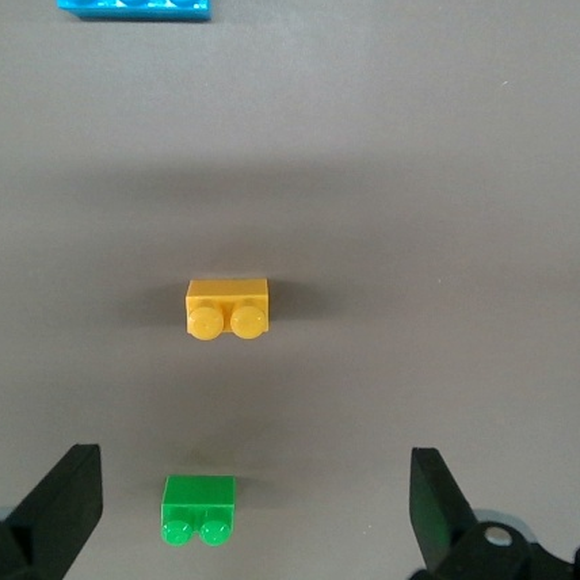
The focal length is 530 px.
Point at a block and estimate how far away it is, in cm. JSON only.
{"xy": [226, 308], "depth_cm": 40.1}
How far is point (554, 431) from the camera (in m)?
0.52
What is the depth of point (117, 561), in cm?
51.5
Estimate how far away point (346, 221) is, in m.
0.43
